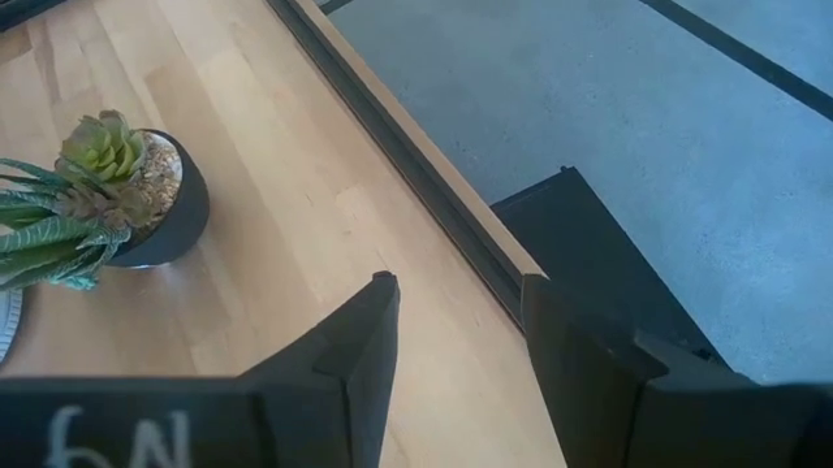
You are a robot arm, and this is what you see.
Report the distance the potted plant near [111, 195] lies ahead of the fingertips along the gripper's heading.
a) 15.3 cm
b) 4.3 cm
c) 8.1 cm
a

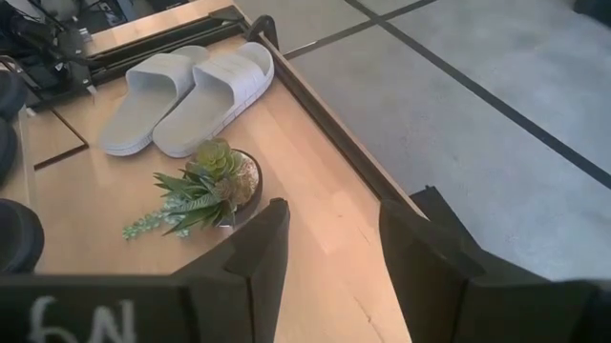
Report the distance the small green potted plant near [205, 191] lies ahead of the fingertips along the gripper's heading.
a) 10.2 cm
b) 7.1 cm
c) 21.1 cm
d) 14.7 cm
c

